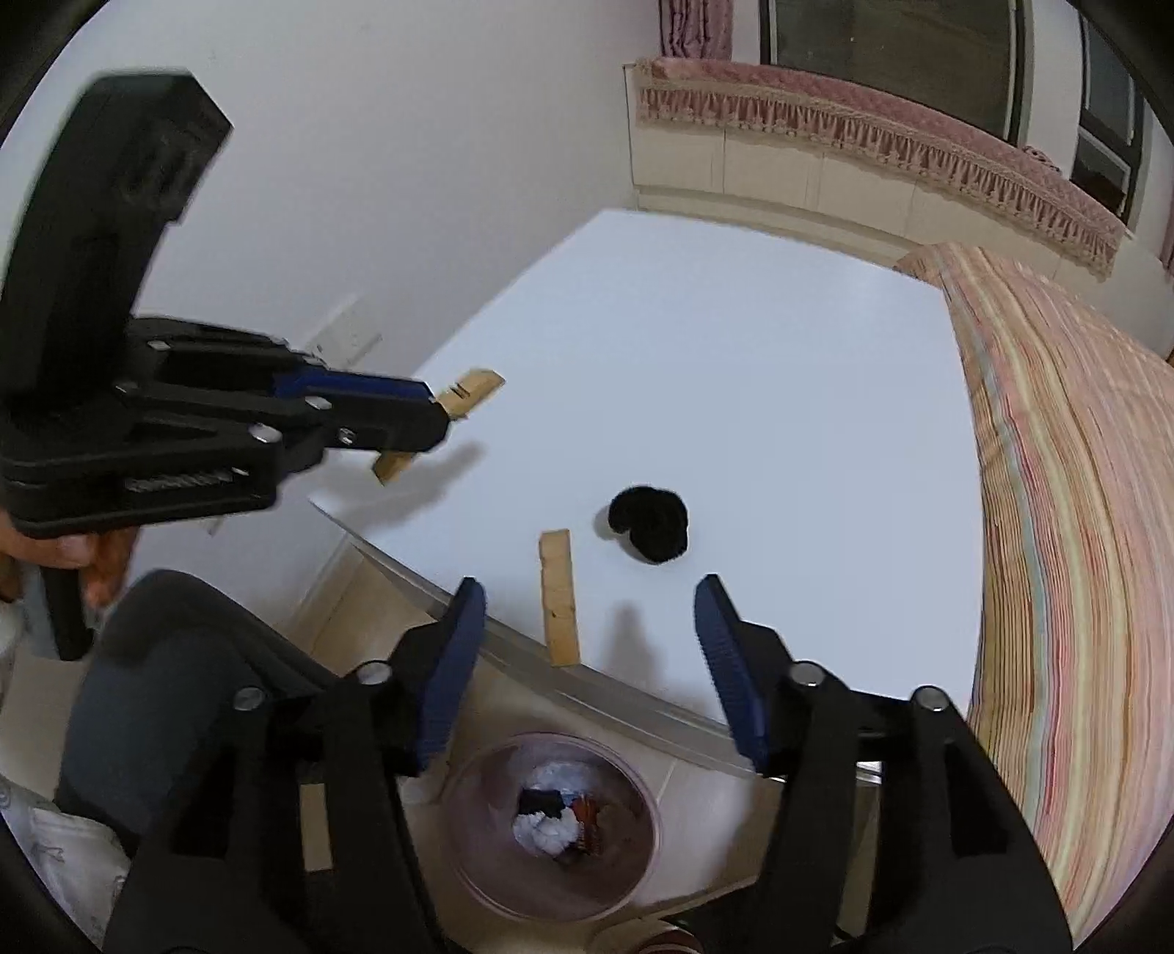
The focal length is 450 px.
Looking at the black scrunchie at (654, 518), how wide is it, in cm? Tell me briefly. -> From the image, the width of the black scrunchie at (654, 518) is estimated at 3.5 cm.
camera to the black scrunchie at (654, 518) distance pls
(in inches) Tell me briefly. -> The black scrunchie at (654, 518) lies at roughly 7.0 in from the camera.
